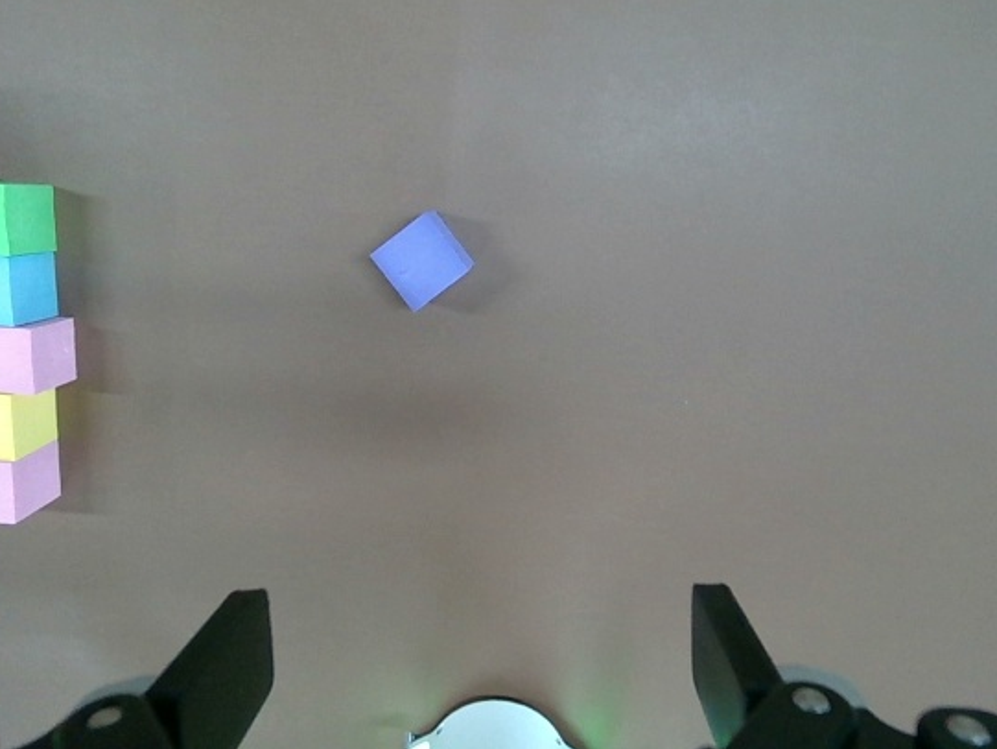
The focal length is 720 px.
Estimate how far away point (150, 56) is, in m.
0.617
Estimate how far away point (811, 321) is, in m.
0.655
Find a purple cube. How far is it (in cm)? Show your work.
Location: (28, 358)
Opposite edges: (16, 326), (22, 393)
Span in pixels = √((22 − 16)² + (393 − 326)²) = 67 px
Real span ≈ 5.9 cm
Depth = focal length × real span / span in pixels = 720 × 5.9 / 67 = 63.4 cm
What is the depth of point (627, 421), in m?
0.679
